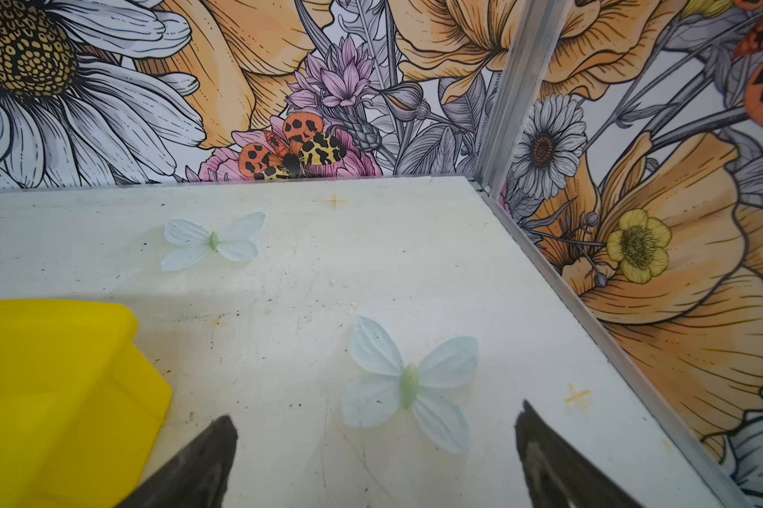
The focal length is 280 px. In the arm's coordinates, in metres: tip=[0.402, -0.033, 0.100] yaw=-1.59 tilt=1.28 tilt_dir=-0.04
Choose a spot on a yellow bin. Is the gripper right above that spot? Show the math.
Yellow bin: at (72, 394)
Spot straight below the gripper: (366, 494)
Error right in the image ≈ -0.125 m
Error up in the image ≈ 0.020 m
Image right, in the arm's axes = (cos(yaw), sin(yaw)) = (cos(-1.59), sin(-1.59)) = (-0.019, -1.000)
Image up, in the arm's axes = (-sin(yaw), cos(yaw)) = (1.000, -0.019)
Move = error right × image right + error up × image up = -0.125 × (-0.019, -1.000) + 0.020 × (1.000, -0.019) = (0.022, 0.125) m
Target = tip + move = (0.402, -0.033) + (0.022, 0.125) = (0.424, 0.092) m
Length of the move = √(0.022² + 0.125²) = 0.127 m
Lined up (within 0.02 m)? 0.127 ≥ 0.02, so no
